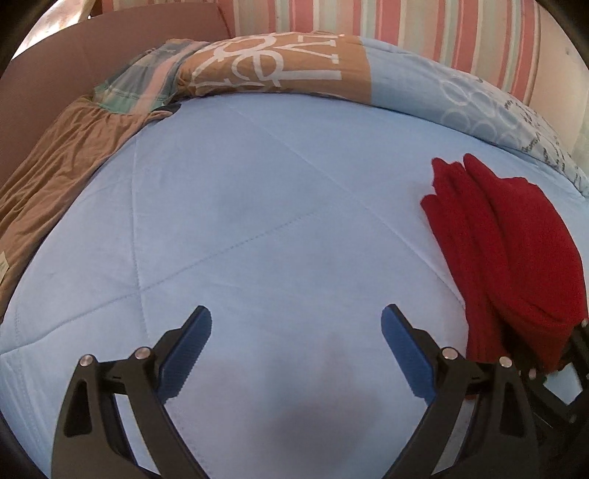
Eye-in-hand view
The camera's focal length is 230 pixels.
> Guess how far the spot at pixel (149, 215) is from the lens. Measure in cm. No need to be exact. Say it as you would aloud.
Twenty-four centimetres
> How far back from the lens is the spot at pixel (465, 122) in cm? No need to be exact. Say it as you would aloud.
Forty centimetres
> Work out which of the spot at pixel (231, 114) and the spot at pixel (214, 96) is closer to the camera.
The spot at pixel (231, 114)
